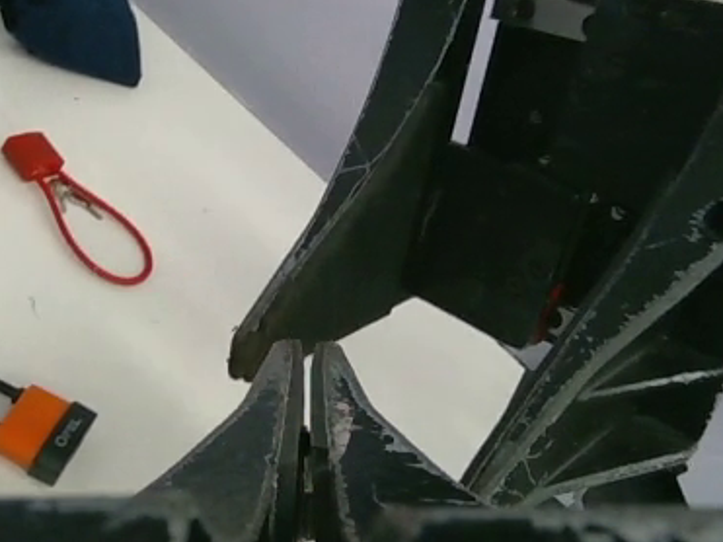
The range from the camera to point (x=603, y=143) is 18.5 centimetres.
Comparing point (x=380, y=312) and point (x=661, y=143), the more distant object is point (x=380, y=312).
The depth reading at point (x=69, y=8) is 61.4 centimetres.
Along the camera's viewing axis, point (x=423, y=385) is 65.5 centimetres out.
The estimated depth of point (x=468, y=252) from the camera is 21.5 centimetres.
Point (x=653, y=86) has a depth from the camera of 17.6 centimetres.
